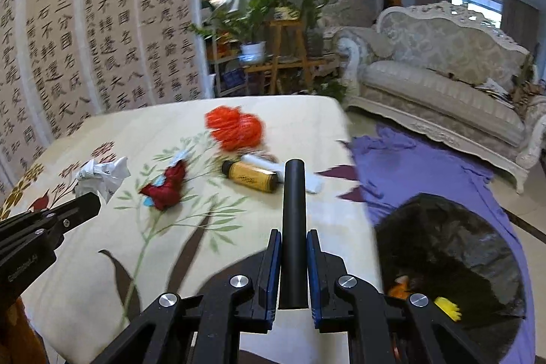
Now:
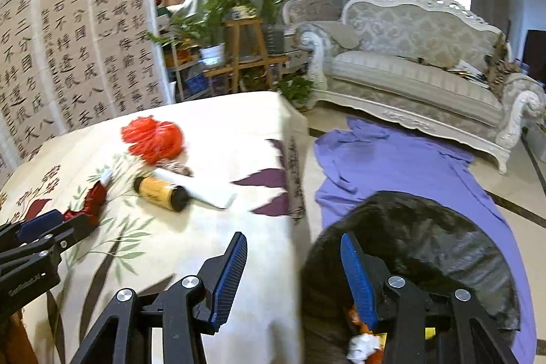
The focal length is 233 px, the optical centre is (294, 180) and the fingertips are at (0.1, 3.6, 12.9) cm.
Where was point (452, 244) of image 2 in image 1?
[474, 243]
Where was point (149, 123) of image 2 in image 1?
[234, 113]
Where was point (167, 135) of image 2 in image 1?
[252, 126]
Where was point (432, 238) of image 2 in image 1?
[458, 237]
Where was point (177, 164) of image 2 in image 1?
[264, 152]
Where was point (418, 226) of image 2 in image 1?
[448, 226]
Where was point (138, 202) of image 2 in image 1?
[224, 182]
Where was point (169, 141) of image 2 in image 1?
[253, 132]
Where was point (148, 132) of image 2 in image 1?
[232, 121]
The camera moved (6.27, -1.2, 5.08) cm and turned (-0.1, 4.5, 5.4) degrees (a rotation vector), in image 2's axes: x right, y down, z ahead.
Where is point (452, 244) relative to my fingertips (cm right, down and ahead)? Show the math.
In image 1: (474, 243)
Lens distortion: noticeable, but triangulation still works here
Corrected for the turn = (474, 243) rotated by (0.1, -4.5, -5.4) degrees = (451, 224)
Shift in y = 224 - 244 = -20 px
Pixels from centre = 224 - 180 = 44 px
Depth = (focal length * move down - pixels from centre * move ahead) / shift = (233 * (-1.2) - 44 * 5.08) / (-20) = (-279.6 - 223.52) / (-20) = -503.12 / (-20) = 25.2 cm
Right of the camera ≈ 21.3 cm
Down from the camera ≈ 8.6 cm
Offset = (right, down, depth) - fingertips = (21.3, 8.6, 25.2) - (0.1, 3.6, 12.9) = (21.2, 5.0, 12.3) cm
Between the fingers? no
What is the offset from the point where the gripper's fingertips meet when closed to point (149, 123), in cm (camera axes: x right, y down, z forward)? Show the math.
In image 1: (234, 113)
Lens distortion: too large to triangulate
Estimated depth ≈ 22.4 cm
Right of the camera ≈ -16.7 cm
Down from the camera ≈ -6.6 cm
Offset = (right, down, depth) - fingertips = (-16.7, -6.6, 22.4) - (0.1, 3.6, 12.9) = (-16.8, -10.2, 9.5) cm
Between the fingers? no
